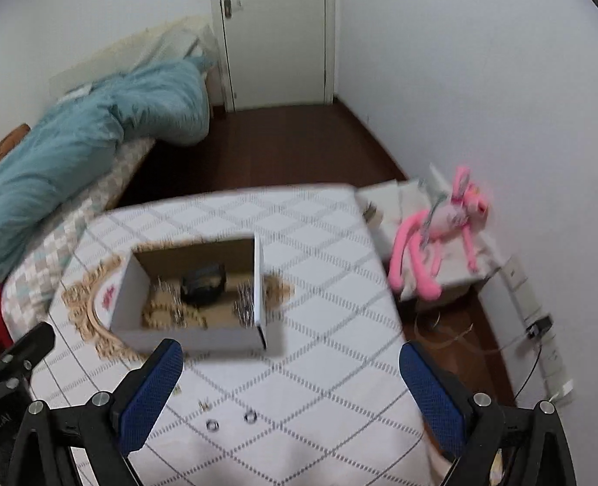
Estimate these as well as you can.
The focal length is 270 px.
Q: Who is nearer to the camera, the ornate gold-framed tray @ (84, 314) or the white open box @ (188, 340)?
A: The white open box
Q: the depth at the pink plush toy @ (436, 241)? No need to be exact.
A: 75 centimeters
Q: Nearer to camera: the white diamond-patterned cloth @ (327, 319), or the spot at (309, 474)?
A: The spot at (309, 474)
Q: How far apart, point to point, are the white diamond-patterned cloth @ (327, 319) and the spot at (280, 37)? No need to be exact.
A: 220 centimeters
